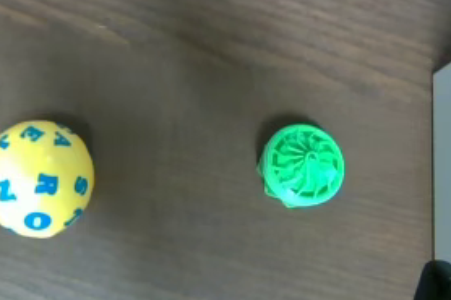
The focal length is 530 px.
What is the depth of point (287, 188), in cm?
32.5
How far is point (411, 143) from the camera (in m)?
0.369
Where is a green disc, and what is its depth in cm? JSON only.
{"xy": [300, 164], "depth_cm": 32.7}
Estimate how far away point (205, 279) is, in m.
0.328
